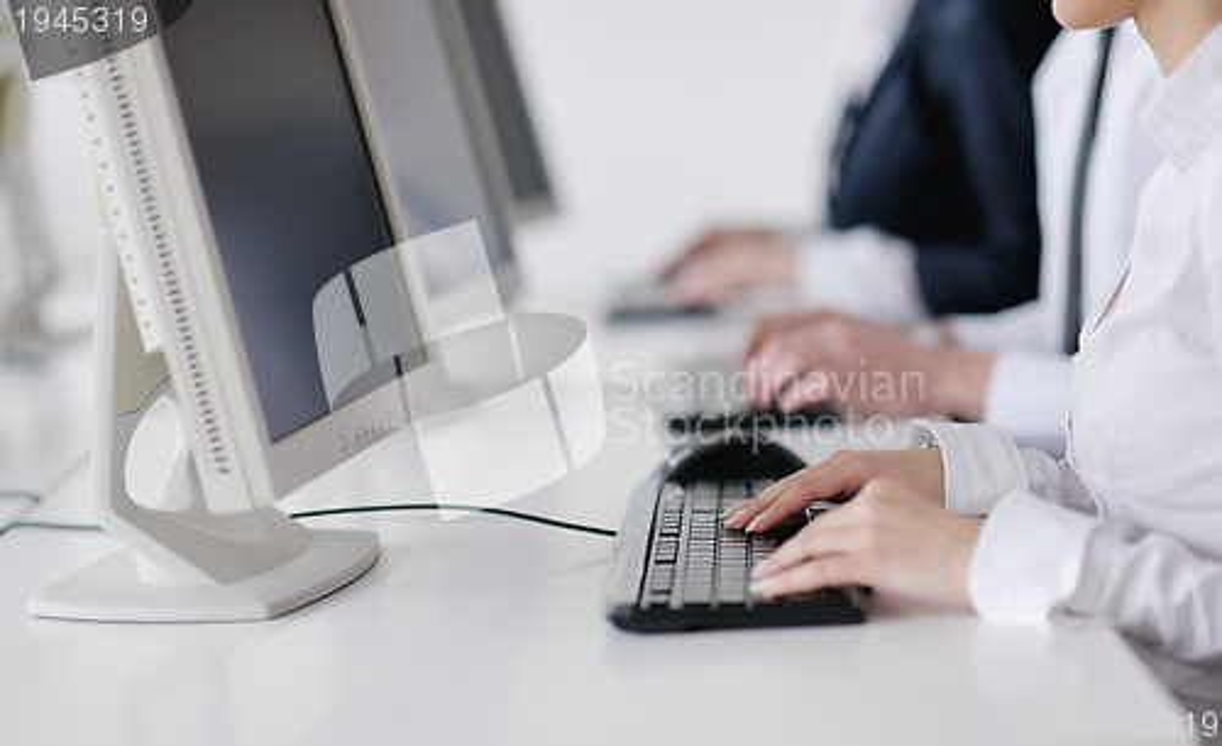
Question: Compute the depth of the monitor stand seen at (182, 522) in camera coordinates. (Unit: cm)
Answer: 104.0

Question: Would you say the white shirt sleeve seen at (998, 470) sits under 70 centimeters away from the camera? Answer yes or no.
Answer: No.

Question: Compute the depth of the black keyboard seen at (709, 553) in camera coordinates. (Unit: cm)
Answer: 99.5

